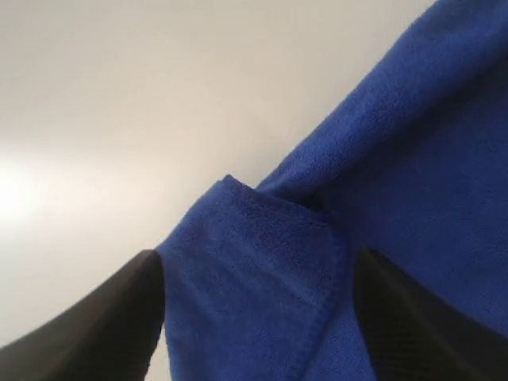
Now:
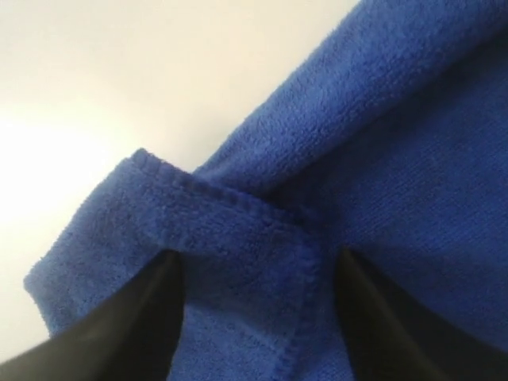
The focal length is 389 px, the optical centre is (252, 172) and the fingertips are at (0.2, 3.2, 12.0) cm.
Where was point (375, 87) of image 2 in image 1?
[381, 125]
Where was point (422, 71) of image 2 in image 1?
[409, 116]
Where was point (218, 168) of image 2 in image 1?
[278, 179]
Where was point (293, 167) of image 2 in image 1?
[330, 176]
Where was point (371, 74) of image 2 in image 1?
[378, 117]
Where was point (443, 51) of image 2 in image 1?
[421, 103]
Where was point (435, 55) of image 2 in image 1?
[416, 106]
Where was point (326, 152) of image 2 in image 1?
[349, 167]
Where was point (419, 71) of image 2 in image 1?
[407, 116]
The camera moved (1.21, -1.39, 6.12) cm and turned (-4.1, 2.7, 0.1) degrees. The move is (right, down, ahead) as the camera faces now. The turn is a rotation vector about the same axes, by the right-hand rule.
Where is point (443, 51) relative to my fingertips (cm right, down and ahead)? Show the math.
In image 1: (421, 103)
Lens distortion: small
With the camera's turn undone = (421, 103) rotated by (4.1, -2.7, -0.1) degrees = (402, 75)
Disparity in x = 402 − 443 = -41 px
Pixels from centre = 402 − 252 = 150 px
Depth = (focal length × move right − pixels from centre × move ahead) ÷ disparity = (389 × 1.21 − 150 × 6.12) ÷ (-41) = (470.69 − 918) ÷ (-41) = -447.31 ÷ (-41) = 10.9 cm
Right of the camera = (x − centre x) × depth ÷ focal length = (443 − 252) × 10.9 ÷ 389 = 5.4 cm
Down from the camera = (y − centre y) × depth ÷ focal length = (51 − 172) × 10.9 ÷ 389 = -3.4 cm
Offset = (right, down, depth) − fingertips = (5.4, -3.4, 10.9) − (0.2, 3.2, 12.0) = (5.2, -6.6, -1.1) cm
Between the fingers? no
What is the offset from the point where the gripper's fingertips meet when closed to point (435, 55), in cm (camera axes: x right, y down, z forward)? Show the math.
In image 1: (416, 106)
Lens distortion: small
With the camera's turn undone = (416, 106) rotated by (4.1, -2.7, -0.1) degrees = (397, 78)
Disparity in x = 397 − 435 = -38 px
Pixels from centre = 397 − 252 = 145 px
Depth = (focal length × move right − pixels from centre × move ahead) ÷ disparity = (389 × 1.21 − 145 × 6.12) ÷ (-38) = (470.69 − 887.4) ÷ (-38) = -416.71 ÷ (-38) = 11.0 cm
Right of the camera = (x − centre x) × depth ÷ focal length = (435 − 252) × 11.0 ÷ 389 = 5.2 cm
Down from the camera = (y − centre y) × depth ÷ focal length = (55 − 172) × 11.0 ÷ 389 = -3.3 cm
Offset = (right, down, depth) − fingertips = (5.2, -3.3, 11.0) − (0.2, 3.2, 12.0) = (5.0, -6.5, -1.0) cm
Between the fingers? no
